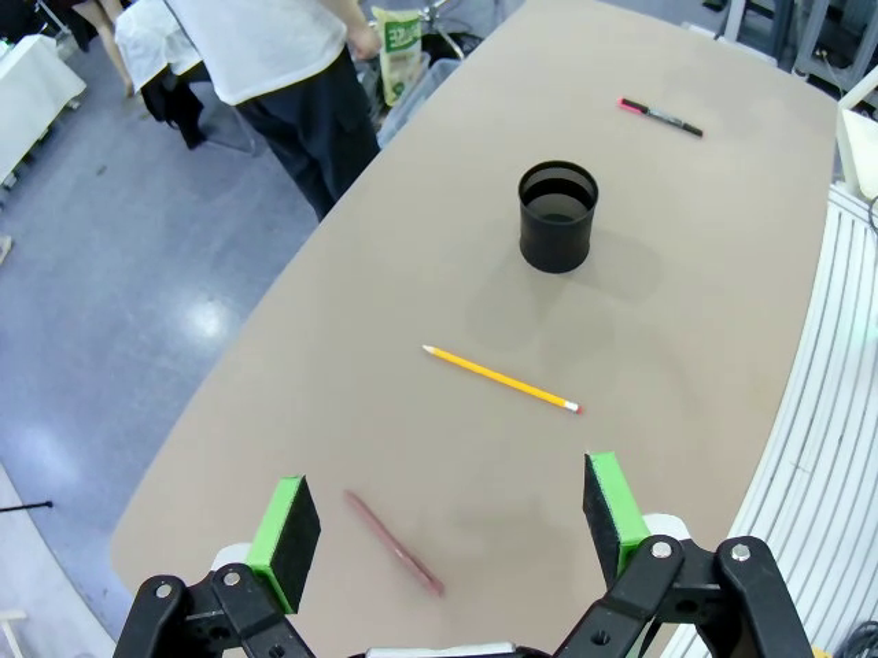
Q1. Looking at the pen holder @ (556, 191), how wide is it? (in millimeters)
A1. Around 71 mm

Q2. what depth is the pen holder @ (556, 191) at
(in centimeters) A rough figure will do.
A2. Around 53 cm

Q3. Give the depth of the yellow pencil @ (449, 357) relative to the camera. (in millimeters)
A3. Around 538 mm

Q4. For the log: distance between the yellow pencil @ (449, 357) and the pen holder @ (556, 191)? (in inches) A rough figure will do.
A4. Around 9 in

